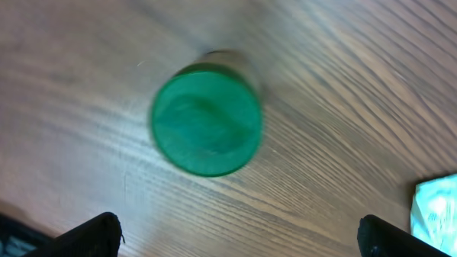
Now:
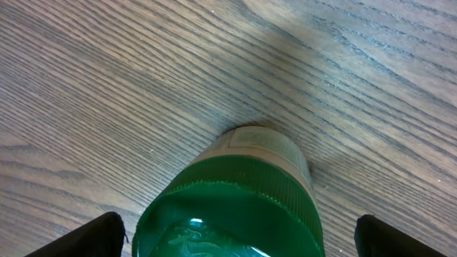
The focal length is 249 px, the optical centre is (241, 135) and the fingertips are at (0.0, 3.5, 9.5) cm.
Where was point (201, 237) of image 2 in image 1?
[196, 105]
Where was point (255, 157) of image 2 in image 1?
[226, 65]
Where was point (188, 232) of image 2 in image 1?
[188, 102]
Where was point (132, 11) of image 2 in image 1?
out of view
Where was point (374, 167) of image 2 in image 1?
[304, 94]
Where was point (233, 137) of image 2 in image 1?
[211, 57]
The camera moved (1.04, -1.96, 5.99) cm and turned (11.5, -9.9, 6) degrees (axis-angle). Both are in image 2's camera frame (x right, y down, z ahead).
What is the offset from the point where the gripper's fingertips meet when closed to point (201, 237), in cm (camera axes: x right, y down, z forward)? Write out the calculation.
In image 1: (196, 105)
Lens distortion: small
With the camera's turn undone = (196, 105) rotated by (-11.5, 9.9, -6) degrees = (239, 158)
Shift in y = 158 − 237 = -79 px
Pixels from centre = 158 − 135 = 23 px
Depth = (focal length × move down − pixels from centre × move ahead) / shift = (249 × (-1.96) − 23 × 5.99) / (-79) = (-488.04 − 137.77) / (-79) = -625.81 / (-79) = 7.9 cm
Right of the camera = (x − centre x) × depth / focal length = (201 − 241) × 7.9 / 249 = -1.3 cm
Down from the camera = (y − centre y) × depth / focal length = (237 − 135) × 7.9 / 249 = 3.2 cm
From the fingertips = (right, down, depth) − fingertips = (-1.3, 3.2, 7.9) − (0.0, 3.5, 9.5) = (-1.3, -0.3, -1.6) cm
Would the fingertips close on that exact spot? yes
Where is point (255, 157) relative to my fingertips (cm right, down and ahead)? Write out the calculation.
In image 1: (226, 65)
Lens distortion: small
With the camera's turn undone = (226, 65) rotated by (-11.5, 9.9, -6) degrees = (265, 116)
Shift in y = 116 − 157 = -41 px
Pixels from centre = 116 − 135 = -19 px
Depth = (focal length × move down − pixels from centre × move ahead) / shift = (249 × (-1.96) − (-19) × 5.99) / (-41) = (-488.04 − (-113.81)) / (-41) = -374.23 / (-41) = 9.1 cm
Right of the camera = (x − centre x) × depth / focal length = (255 − 241) × 9.1 / 249 = 0.5 cm
Down from the camera = (y − centre y) × depth / focal length = (157 − 135) × 9.1 / 249 = 0.8 cm
From the fingertips = (right, down, depth) − fingertips = (0.5, 0.8, 9.1) − (0.0, 3.5, 9.5) = (0.5, -2.7, -0.4) cm
Would the fingertips close on that exact spot? no
